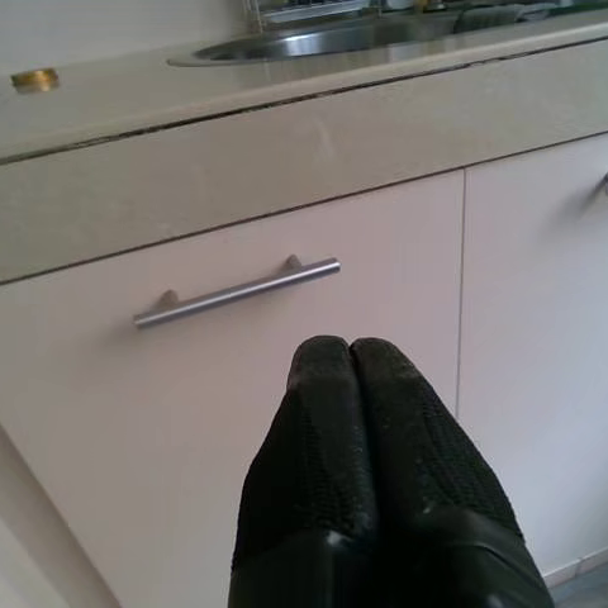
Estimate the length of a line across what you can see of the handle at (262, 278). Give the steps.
Actual size ≈ 14.0 cm
Edges: (136, 315), (334, 258)
Apparent size = √((334 - 136)² + (315 - 258)²) = 206 px
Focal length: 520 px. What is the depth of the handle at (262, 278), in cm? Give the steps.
Depth = focal length × actual size / apparent size = 520 × 14.0 / 206 = 35.3 cm
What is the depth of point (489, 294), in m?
0.471
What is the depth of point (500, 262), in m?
0.454
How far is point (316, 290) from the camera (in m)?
0.401
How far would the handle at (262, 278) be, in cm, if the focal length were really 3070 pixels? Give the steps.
Depth = focal length × actual size / apparent size = 3070 × 14.0 / 206 = 208.6 cm
